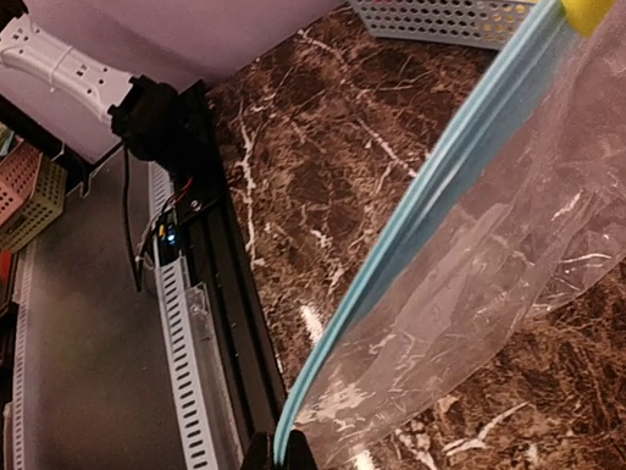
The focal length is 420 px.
Okay, point (201,358) versus point (32,368): which one's closer to the camera? point (201,358)
Tell me how far into the scene point (282,7) sits, measured from the camera. Measure in inches. 25.2 inches
Is point (160,374) or point (455,313) the nearer one? point (455,313)
Point (154,184) — depth? Measure in inches. 23.4 inches
What's the camera's distance to point (217,155)? Measure in inches. 22.0 inches
Estimate the true distance between point (32,368) and point (217,155). Measure in inches. 17.9 inches
